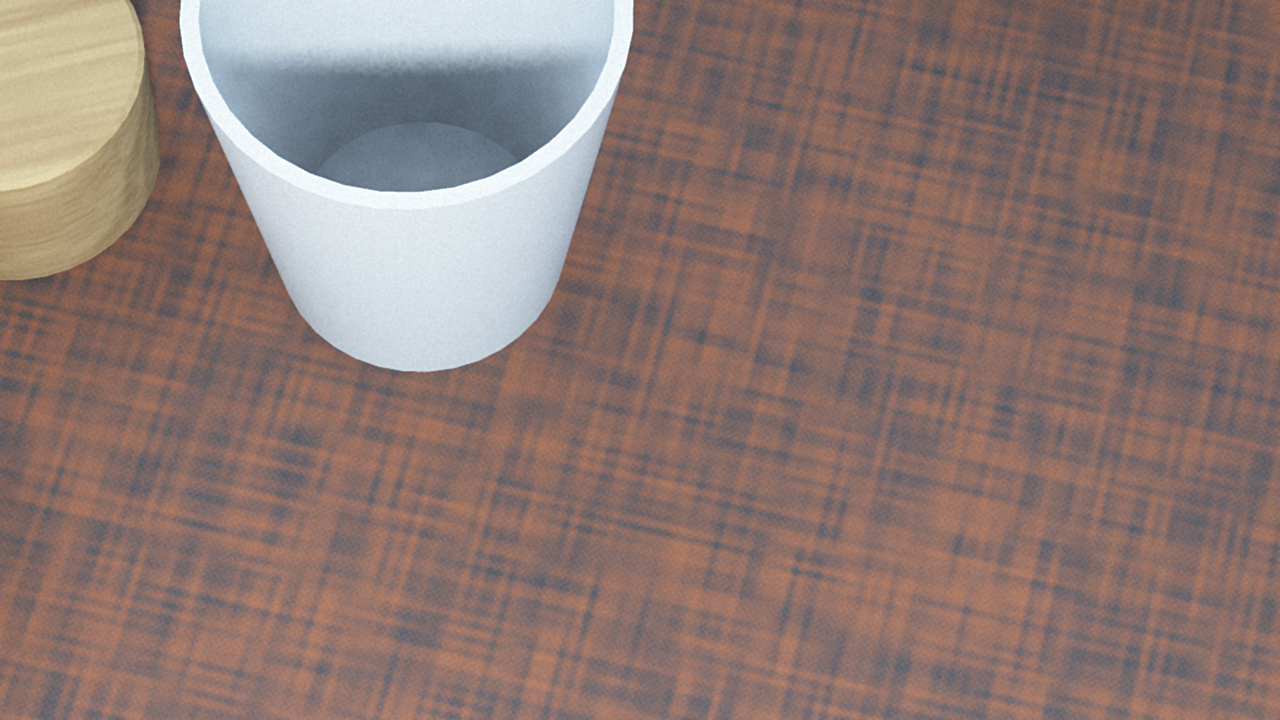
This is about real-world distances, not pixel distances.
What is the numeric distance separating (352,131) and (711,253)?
0.069 metres

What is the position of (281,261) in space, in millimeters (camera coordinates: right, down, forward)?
(-62, -17, 716)

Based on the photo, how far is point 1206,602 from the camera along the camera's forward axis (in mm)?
721

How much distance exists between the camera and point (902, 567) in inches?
28.48

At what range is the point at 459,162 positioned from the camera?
0.753 metres

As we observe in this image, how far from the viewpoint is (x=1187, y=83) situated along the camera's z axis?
0.768m

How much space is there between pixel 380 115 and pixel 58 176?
0.066 metres

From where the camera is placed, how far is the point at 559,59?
718 millimetres

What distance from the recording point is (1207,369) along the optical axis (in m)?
0.742

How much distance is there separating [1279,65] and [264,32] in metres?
0.193

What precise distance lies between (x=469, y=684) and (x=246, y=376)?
7.1 cm

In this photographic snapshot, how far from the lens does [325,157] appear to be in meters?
0.752

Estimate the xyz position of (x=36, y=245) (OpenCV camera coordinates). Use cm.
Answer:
(-10.7, -2.0, 73.4)

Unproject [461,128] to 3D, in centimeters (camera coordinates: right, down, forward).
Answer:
(-3.3, -4.2, 75.6)

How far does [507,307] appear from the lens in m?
0.720

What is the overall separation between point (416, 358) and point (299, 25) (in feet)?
0.205

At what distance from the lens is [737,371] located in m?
0.740

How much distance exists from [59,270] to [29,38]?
0.044m
